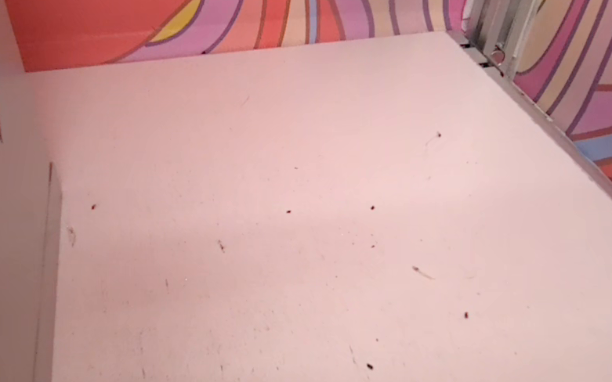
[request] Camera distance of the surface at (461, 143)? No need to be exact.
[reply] 0.33 meters or so.
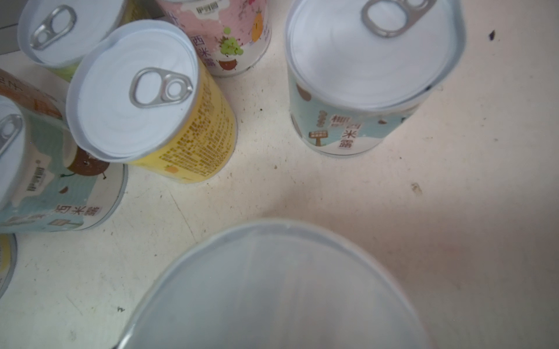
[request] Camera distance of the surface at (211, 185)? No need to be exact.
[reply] 0.15 meters or so.
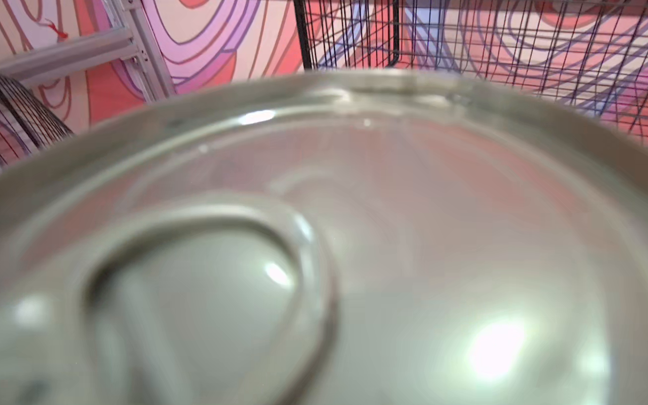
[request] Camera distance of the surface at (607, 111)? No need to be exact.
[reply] 0.29 meters or so.
